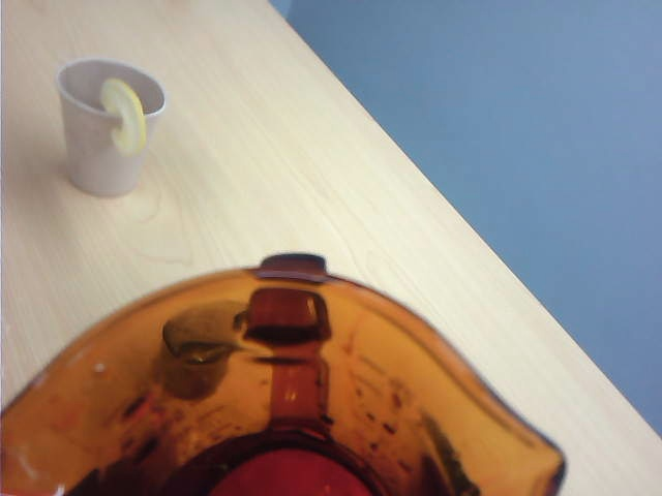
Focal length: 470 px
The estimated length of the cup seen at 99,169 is 4.2 in.
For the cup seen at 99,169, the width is 2.7 in.
